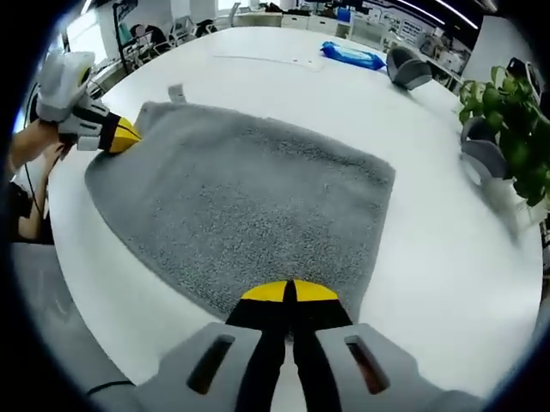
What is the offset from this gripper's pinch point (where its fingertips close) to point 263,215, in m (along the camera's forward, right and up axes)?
(0.002, -0.026, 0.044)

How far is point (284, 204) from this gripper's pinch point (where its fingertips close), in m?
0.05

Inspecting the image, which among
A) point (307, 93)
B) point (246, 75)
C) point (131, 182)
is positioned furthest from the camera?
point (246, 75)

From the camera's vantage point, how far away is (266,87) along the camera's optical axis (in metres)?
0.25

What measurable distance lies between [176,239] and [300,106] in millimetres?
218

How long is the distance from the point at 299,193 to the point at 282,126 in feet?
0.21

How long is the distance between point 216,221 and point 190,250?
0.03 m

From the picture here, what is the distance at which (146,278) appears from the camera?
114 millimetres

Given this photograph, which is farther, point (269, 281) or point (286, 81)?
point (286, 81)

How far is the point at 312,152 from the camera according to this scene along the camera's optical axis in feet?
0.49

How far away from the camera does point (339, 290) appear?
109mm

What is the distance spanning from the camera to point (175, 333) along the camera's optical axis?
96 mm

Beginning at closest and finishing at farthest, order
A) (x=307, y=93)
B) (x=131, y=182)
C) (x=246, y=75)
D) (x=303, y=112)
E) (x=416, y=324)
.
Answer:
(x=416, y=324)
(x=131, y=182)
(x=303, y=112)
(x=307, y=93)
(x=246, y=75)

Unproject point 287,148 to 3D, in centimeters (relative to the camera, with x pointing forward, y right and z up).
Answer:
(15.1, 0.3, 4.5)

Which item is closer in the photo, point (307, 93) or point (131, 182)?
point (131, 182)

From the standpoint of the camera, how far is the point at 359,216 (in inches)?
5.23

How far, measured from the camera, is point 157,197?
0.429 ft

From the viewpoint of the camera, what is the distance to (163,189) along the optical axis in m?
0.13

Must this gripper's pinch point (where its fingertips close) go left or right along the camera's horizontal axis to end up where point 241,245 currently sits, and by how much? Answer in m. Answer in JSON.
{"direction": "left", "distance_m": 0.041}

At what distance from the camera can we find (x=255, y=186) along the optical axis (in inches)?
5.44

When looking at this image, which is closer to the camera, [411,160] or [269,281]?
[269,281]

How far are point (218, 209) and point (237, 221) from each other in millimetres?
18

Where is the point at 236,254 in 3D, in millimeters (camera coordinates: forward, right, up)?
(118, -33, -37)

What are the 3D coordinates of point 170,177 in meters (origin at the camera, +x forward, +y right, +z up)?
(0.139, -0.102, 0.021)

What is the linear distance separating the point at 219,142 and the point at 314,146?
8.6 centimetres

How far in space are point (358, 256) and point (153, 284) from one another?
0.555 ft

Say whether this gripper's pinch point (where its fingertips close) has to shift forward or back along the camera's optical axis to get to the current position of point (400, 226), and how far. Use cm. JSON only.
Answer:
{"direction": "forward", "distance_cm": 2.2}
